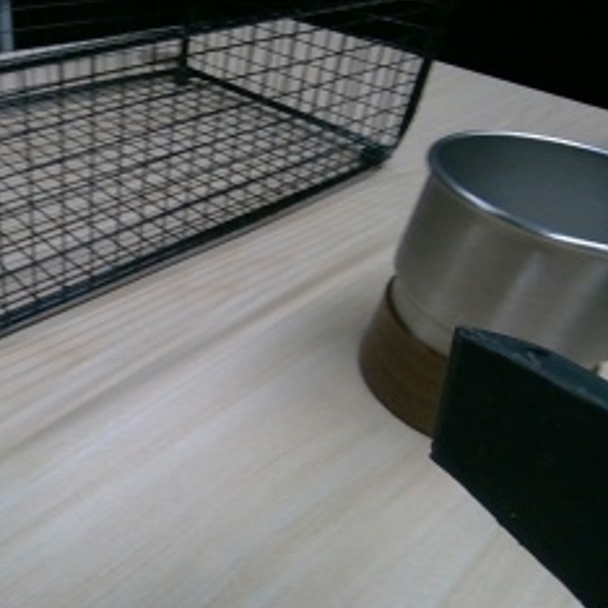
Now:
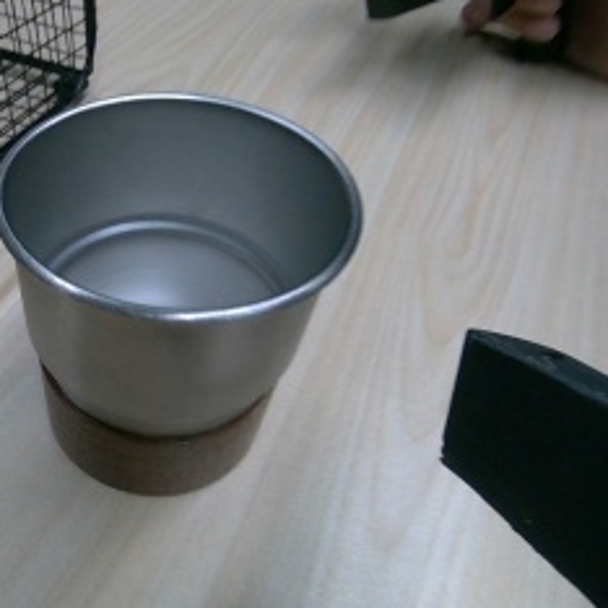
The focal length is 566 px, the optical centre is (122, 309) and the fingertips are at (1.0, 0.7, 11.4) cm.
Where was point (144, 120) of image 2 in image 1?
[523, 152]
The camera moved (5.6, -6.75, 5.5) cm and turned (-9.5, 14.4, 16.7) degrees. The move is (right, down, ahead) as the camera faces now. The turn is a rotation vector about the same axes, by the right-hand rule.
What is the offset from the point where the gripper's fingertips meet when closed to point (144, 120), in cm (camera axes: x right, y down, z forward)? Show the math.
Match in image 1: (523, 152)
Lens distortion: small
Without the rotation = (523, 152) rotated by (9.5, -14.4, -16.7) degrees = (291, -13)
Shift in x = 291 − 144 = 147 px
Pixels from centre = 291 − 122 = 169 px
Depth = (focal length × move right − pixels from centre × move ahead) / shift = (566 × 5.6 − 169 × 5.5) / 147 = (3169.6 − 929.5) / 147 = 2240.1 / 147 = 15.2 cm
Right of the camera = (x − centre x) × depth / focal length = (144 − 122) × 15.2 / 566 = 0.6 cm
Down from the camera = (y − centre y) × depth / focal length = (120 − 309) × 15.2 / 566 = -5.1 cm
From the fingertips = (right, down, depth) − fingertips = (0.6, -5.1, 15.2) − (1.0, 0.7, 11.4) = (-0.4, -5.8, 3.8) cm
Between the fingers? no
